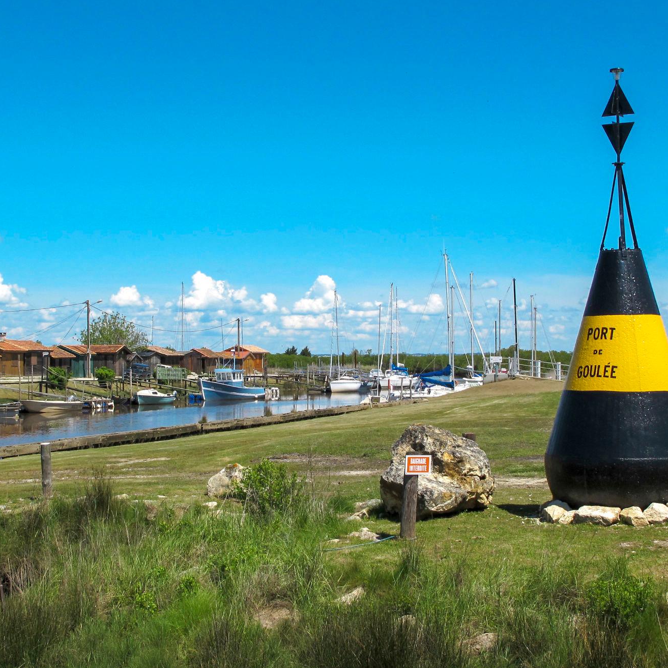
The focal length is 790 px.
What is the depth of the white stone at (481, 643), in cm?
719.9
